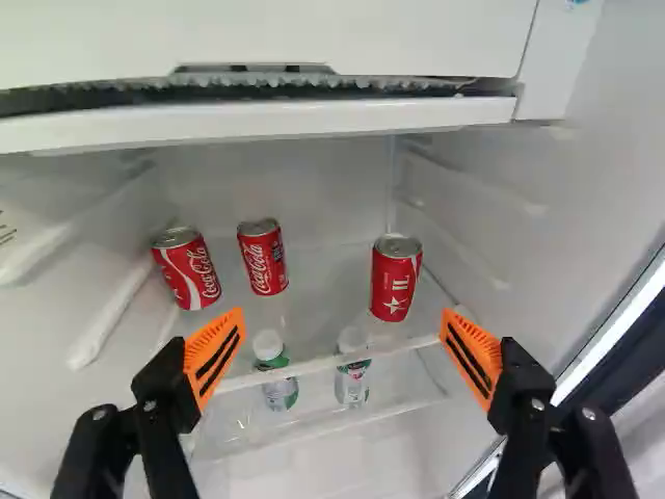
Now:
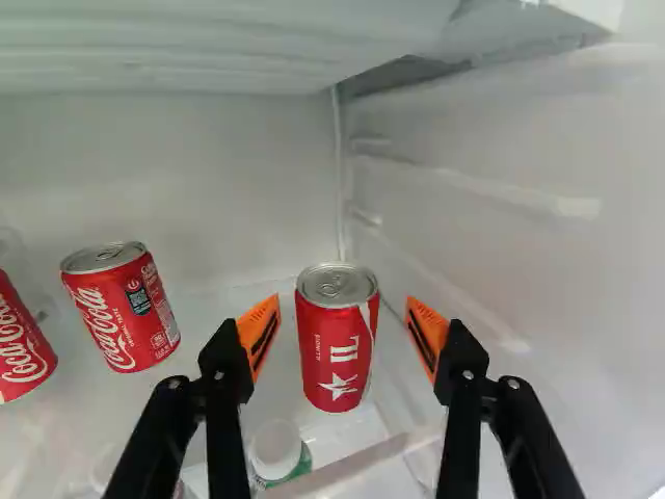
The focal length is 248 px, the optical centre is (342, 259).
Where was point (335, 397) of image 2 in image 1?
[392, 311]
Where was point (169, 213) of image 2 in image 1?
[271, 196]
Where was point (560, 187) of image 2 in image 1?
[528, 197]
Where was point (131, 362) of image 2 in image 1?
[268, 289]
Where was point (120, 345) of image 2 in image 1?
[265, 278]
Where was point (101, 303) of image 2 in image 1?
[260, 253]
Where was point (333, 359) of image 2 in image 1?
[393, 288]
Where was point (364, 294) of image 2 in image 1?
[413, 252]
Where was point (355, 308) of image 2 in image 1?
[409, 259]
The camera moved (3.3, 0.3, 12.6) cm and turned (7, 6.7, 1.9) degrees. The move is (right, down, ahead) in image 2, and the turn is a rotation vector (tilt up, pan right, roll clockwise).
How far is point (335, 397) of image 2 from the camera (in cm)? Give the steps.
Match in image 1: (392, 311)
Lens distortion: small
Corrected for the turn = (392, 311) rotated by (-7, -6.7, -1.9) degrees = (366, 341)
Parallax in y = 341 - 397 = -56 px
Pixels from centre = 341 - 259 = 82 px
Depth = (focal length * move down - pixels from centre * move ahead) / parallax = (248 * 0.3 - 82 * 12.6) / (-56) = (74.4 - 1033.2) / (-56) = -958.8 / (-56) = 17.1 cm
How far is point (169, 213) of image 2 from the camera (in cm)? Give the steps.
Match in image 1: (271, 196)
Lens distortion: small
Corrected for the turn = (271, 196) rotated by (-7, -6.7, -1.9) degrees = (239, 228)
Parallax in x = 239 - 169 = 70 px
Pixels from centre = 239 - 342 = -103 px
Depth = (focal length * move right - pixels from centre * move ahead) / parallax = (248 * 3.3 - (-103) * 12.6) / 70 = (818.4 - (-1297.8)) / 70 = 2116.2 / 70 = 30.2 cm
